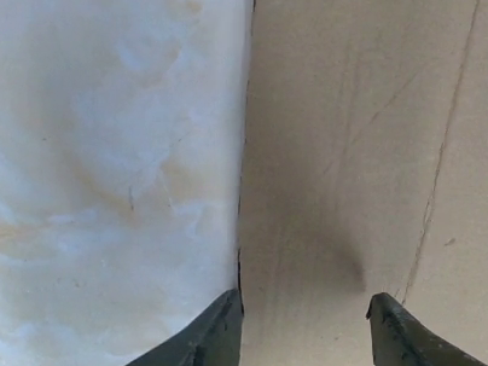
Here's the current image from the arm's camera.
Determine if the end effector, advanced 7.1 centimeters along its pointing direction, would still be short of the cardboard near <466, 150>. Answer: no
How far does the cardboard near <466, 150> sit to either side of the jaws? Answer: Roughly 4.6 centimeters right.
